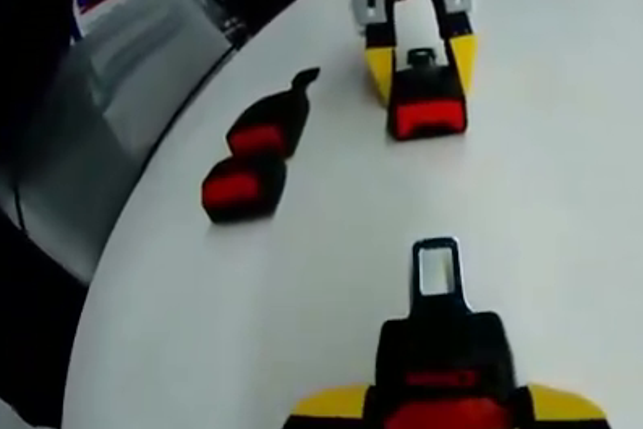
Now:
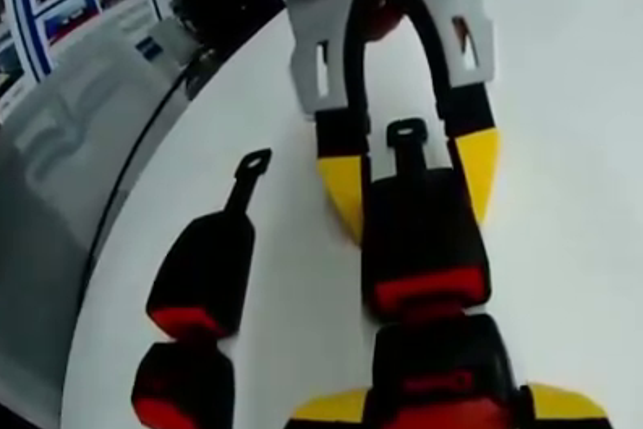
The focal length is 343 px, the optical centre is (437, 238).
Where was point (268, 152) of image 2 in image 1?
[317, 70]
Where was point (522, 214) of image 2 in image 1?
[498, 95]
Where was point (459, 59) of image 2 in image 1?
[451, 0]
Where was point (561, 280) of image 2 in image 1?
[521, 125]
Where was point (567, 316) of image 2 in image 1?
[524, 141]
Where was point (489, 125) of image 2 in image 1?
[469, 33]
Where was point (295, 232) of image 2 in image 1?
[340, 105]
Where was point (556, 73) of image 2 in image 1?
[540, 28]
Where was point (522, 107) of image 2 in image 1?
[508, 45]
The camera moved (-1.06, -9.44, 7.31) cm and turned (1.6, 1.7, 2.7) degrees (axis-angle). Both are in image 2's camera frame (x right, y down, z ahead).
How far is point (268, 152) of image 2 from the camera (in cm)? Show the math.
Match in image 1: (317, 70)
Lens distortion: too large to triangulate
Depth: about 23.4 cm
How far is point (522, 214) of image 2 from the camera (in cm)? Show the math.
Match in image 1: (498, 95)
Lens distortion: too large to triangulate
Depth: about 18.0 cm
